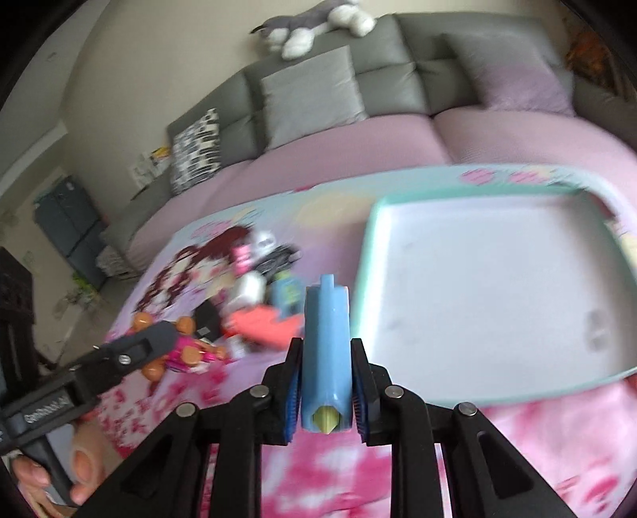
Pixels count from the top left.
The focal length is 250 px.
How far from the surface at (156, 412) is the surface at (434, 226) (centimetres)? ~42.3cm.
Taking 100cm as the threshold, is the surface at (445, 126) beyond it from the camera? No.
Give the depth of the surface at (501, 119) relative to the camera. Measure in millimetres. ~420mm.
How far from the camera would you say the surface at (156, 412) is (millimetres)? ~232mm.
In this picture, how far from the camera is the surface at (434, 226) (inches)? ~10.3in.
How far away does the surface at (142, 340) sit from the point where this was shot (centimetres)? ~10.4cm.
